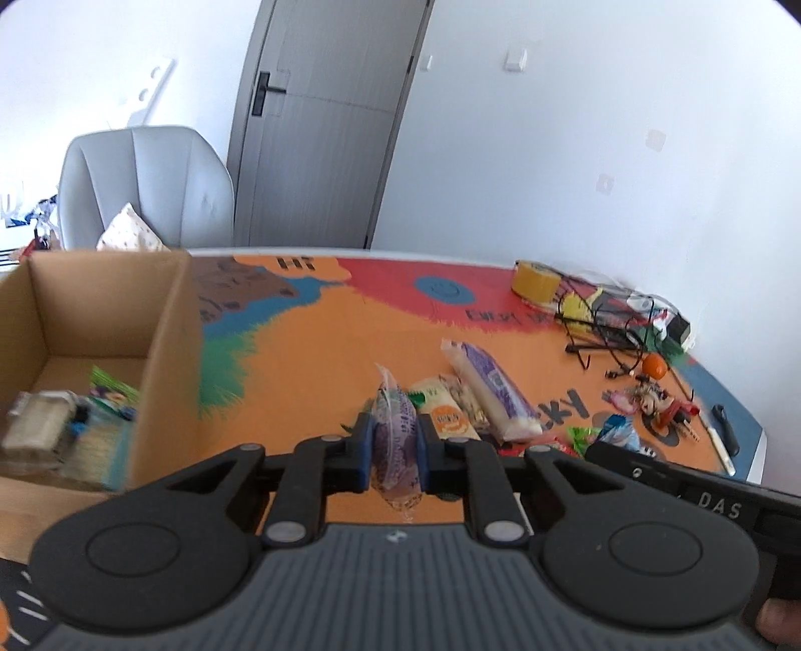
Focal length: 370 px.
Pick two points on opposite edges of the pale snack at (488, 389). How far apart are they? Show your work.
Physical size: about 3.4 cm
Edge pixels: (476, 397), (508, 377)
Size in pixels = sqrt((508 - 476)^2 + (397 - 377)^2) = 38 px
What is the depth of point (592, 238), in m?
0.900
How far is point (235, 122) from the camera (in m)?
1.475
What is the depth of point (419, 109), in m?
1.638
